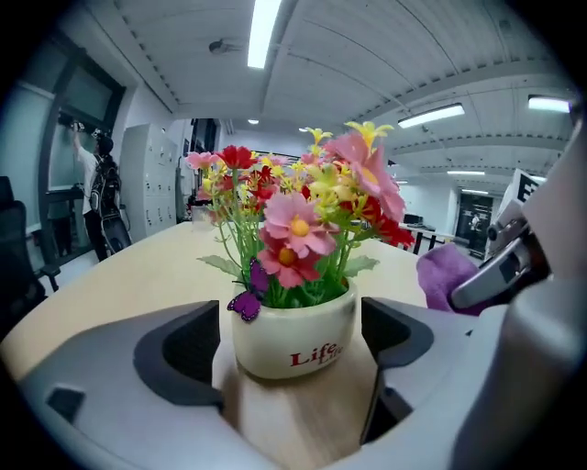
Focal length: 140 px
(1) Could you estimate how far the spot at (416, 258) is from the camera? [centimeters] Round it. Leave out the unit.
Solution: 42
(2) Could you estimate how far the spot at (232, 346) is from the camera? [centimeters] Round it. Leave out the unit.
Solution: 13
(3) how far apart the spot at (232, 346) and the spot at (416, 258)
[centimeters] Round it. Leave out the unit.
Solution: 61
